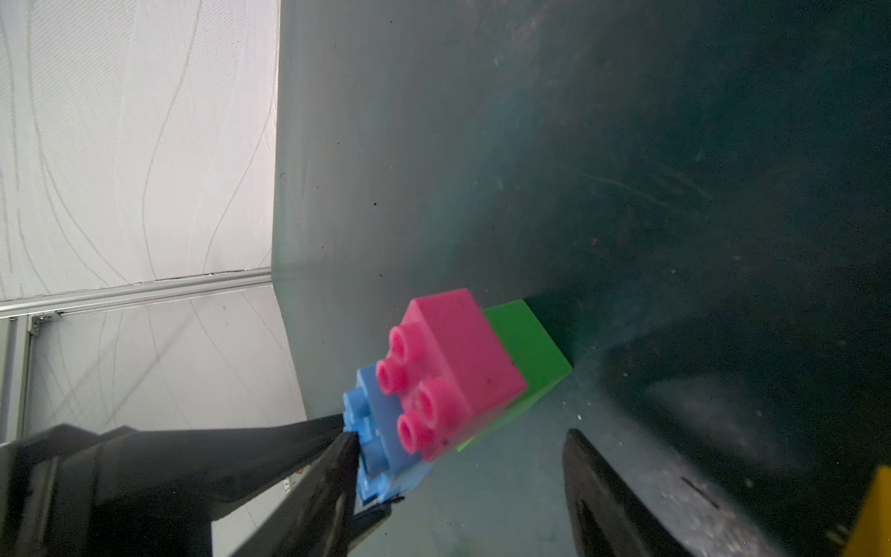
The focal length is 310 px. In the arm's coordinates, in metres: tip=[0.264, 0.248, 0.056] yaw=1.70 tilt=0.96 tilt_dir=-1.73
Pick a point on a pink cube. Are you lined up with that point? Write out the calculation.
Pink cube: pixel (447, 366)
Going straight down, the gripper lands at: (454, 451)
Gap right in the picture ≈ 0.004 m
Gap up in the picture ≈ 0.030 m
Picture right, in the arm's axes = (cos(yaw), sin(yaw)) = (cos(1.70), sin(1.70)) = (-0.129, 0.992)
Picture up, in the arm's axes = (-sin(yaw), cos(yaw)) = (-0.992, -0.129)
Move = gap right · picture right + gap up · picture up = 0.004 · (-0.129, 0.992) + 0.030 · (-0.992, -0.129) = (-0.030, 0.000) m
New position = tip + move = (0.264, 0.248) + (-0.030, 0.000) = (0.234, 0.248) m
Distance to move = √((-0.030)² + 0.000²) = 0.030 m
Lined up (within 0.02 m)? 0.030 ≥ 0.02, so no
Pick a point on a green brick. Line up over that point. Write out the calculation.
Green brick: pixel (536, 356)
Going straight down, the gripper lands at: (454, 451)
Gap right in the picture ≈ -0.001 m
Gap up in the picture ≈ 0.018 m
Picture right, in the arm's axes = (cos(yaw), sin(yaw)) = (cos(1.70), sin(1.70)) = (-0.129, 0.992)
Picture up, in the arm's axes = (-sin(yaw), cos(yaw)) = (-0.992, -0.129)
Move = gap right · picture right + gap up · picture up = -0.001 · (-0.129, 0.992) + 0.018 · (-0.992, -0.129) = (-0.018, -0.003) m
New position = tip + move = (0.264, 0.248) + (-0.018, -0.003) = (0.246, 0.245) m
Distance to move = √((-0.018)² + (-0.003)²) = 0.018 m
Lined up before the move (within 0.02 m)? 0.018 < 0.02, so yes
